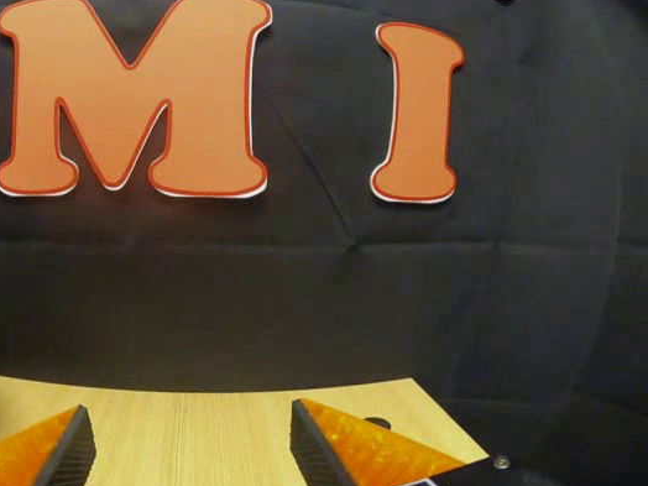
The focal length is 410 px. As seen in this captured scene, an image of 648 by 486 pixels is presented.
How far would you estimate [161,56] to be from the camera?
1.542ft

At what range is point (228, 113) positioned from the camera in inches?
20.68

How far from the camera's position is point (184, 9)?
462mm

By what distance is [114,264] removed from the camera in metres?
0.54

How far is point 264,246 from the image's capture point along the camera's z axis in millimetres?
603

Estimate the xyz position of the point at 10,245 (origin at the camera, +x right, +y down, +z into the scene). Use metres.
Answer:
(-0.457, -0.002, 0.473)

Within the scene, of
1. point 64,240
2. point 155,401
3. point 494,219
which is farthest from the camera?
point 494,219

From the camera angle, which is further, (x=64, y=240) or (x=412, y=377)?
(x=412, y=377)

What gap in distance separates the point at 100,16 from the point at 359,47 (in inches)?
14.89

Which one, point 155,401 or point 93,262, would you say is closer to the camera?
point 93,262

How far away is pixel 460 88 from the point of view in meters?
0.64

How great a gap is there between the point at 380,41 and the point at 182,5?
11.80 inches

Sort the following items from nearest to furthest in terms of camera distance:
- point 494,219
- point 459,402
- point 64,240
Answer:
point 64,240, point 494,219, point 459,402

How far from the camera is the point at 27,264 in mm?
490

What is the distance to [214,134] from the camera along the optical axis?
1.730ft

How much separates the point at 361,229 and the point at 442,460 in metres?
0.55

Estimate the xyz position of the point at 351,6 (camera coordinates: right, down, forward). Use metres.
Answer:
(0.084, -0.408, 0.544)

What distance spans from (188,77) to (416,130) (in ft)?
1.17

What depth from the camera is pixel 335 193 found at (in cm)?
61.6

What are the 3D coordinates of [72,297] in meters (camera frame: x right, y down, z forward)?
(-0.377, 0.094, 0.529)

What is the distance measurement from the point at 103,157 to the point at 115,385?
44.0 centimetres

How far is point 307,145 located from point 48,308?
1.616 feet

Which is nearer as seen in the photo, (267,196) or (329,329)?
(267,196)
